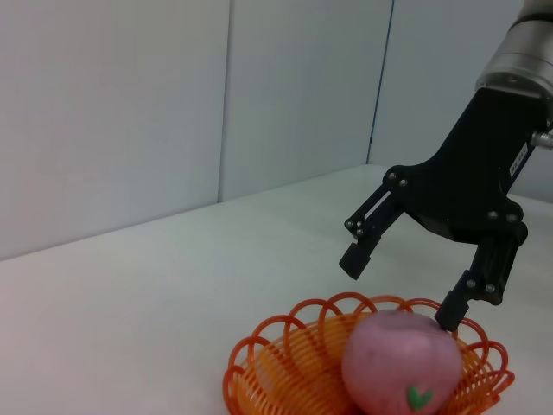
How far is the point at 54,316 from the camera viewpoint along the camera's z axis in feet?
1.20

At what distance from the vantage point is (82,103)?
461mm

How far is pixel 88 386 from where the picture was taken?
0.30 meters

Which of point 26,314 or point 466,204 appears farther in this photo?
point 26,314

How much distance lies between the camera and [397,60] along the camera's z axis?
837mm

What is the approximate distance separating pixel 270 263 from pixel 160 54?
0.742 feet

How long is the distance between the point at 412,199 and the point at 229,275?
0.673 ft

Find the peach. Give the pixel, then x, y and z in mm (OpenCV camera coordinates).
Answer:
(399,361), at (64, 76, 263)

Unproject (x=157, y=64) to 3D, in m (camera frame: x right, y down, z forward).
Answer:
(-0.109, -0.140, 0.510)

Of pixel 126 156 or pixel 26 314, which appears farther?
pixel 126 156

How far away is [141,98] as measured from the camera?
19.93 inches

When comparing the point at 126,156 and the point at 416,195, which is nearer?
the point at 416,195

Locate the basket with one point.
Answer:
[276,364]

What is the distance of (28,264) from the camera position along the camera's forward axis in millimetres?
438

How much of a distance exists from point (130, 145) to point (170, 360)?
0.25 metres

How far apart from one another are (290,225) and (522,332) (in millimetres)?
256

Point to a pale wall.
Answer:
(130, 104)

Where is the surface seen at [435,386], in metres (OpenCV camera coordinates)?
(0.081, 0.087, 0.262)

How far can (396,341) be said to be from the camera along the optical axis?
0.27 meters

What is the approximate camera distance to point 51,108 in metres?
0.44
